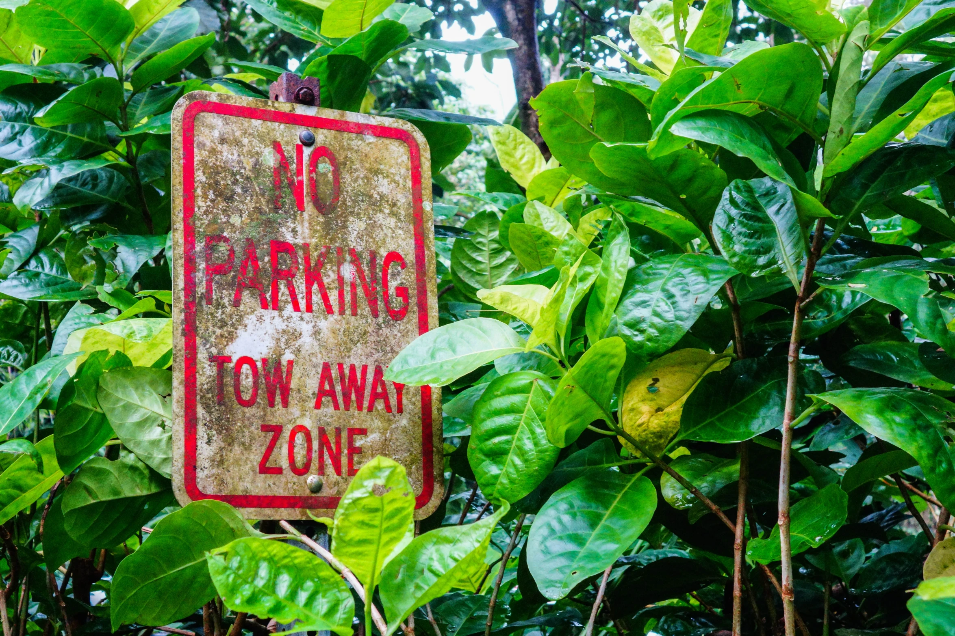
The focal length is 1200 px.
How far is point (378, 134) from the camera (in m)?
1.489
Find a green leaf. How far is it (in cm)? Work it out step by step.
Position in the image: (754, 93)
Edges: (654, 131), (820, 67)
Size in pixels = √((820 − 654)² + (131 − 67)²) = 178 px
Actual size ≈ 18.1 cm
Distance = focal length × actual size ÷ size in pixels = 1200 × 18.1 ÷ 178 = 122.0 cm
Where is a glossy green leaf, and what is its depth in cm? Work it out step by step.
Position in the image: (743, 399)
Edges: (680, 424), (816, 373)
Size in pixels = √((816 − 680)² + (424 − 373)²) = 145 px
Actual size ≈ 16.3 cm
Distance = focal length × actual size ÷ size in pixels = 1200 × 16.3 ÷ 145 = 134.9 cm
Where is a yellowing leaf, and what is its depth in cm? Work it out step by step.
Position in the image: (664, 396)
Edges: (624, 444), (702, 350)
Size in pixels = √((702 − 624)² + (444 − 350)²) = 122 px
Actual size ≈ 13.9 cm
Distance = focal length × actual size ÷ size in pixels = 1200 × 13.9 ÷ 122 = 136.7 cm
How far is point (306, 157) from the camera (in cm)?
143.5
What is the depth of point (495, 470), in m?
1.285
